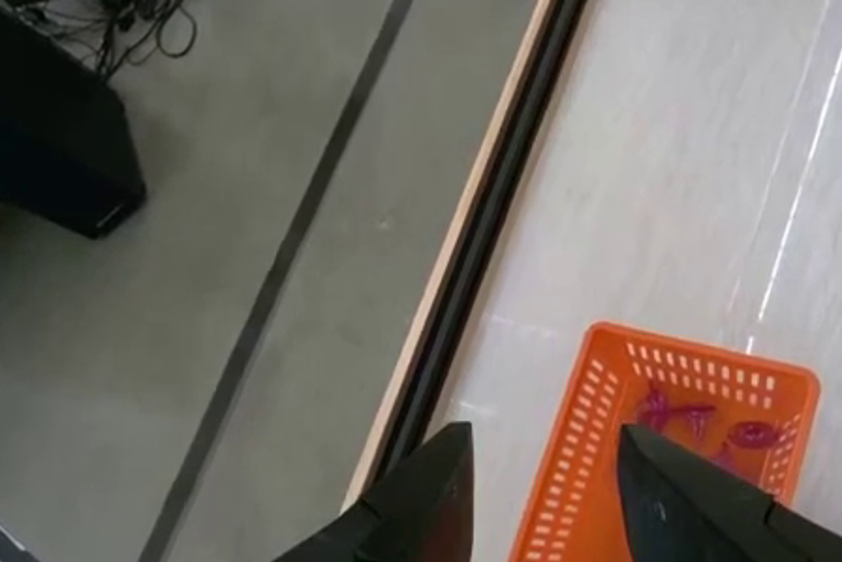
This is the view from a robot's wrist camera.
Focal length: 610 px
Query: In this image, how far are the gripper's fingertips from the orange basket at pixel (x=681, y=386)?
Result: approx 250 millimeters
